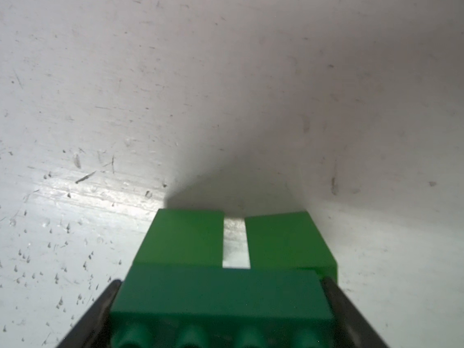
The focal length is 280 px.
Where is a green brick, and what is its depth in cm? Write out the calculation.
Position in the image: (206, 325)
Edges: (111, 324), (333, 324)
Size in the image = 333 - 111 = 222 px
True size ≈ 5.8 cm
Distance = focal length * true size / size in the image = 280 * 5.8 / 222 = 7.3 cm
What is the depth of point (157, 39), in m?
0.120
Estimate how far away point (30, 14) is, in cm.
11.8
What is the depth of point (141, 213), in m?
0.137
